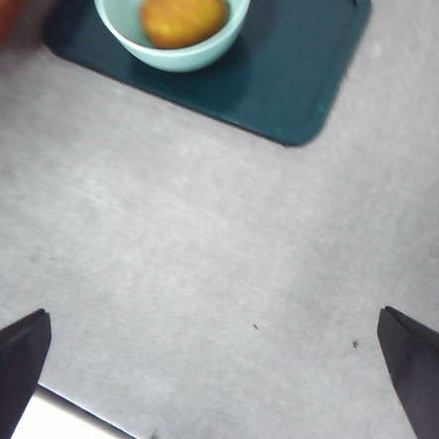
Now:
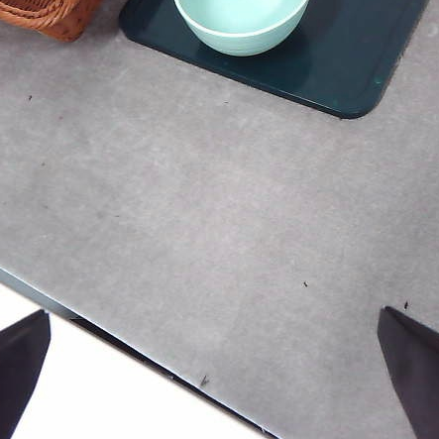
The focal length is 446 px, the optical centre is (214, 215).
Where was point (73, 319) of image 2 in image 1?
hidden
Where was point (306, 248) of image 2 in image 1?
[255, 287]
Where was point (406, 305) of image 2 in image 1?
[355, 344]
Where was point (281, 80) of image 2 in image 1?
[224, 105]
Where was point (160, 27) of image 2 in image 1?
[87, 42]
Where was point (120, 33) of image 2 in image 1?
[43, 48]
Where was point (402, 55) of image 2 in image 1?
[346, 78]
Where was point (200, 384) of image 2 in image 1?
out of view
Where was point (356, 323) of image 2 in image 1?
[306, 365]
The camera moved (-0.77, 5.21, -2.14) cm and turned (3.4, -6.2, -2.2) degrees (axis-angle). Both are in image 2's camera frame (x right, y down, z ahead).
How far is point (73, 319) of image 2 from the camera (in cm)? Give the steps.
Same point in image 1: hidden, so can't triangulate
Depth ≈ 37.3 cm
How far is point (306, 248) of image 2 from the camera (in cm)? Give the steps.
Same point in image 1: (255, 287)
Lens distortion: small
Without the rotation = (255, 287) rotated by (-3.4, 6.2, 2.2) degrees = (302, 318)
Shift in y = 318 - 248 = 70 px
Pixels from centre = 318 - 215 = 103 px
Depth = (focal length · move down - pixels from centre · move ahead) / shift = (446 · 5.21 - 103 · (-2.14)) / 70 = (2323.66 - (-220.42)) / 70 = 2544.08 / 70 = 36.3 cm
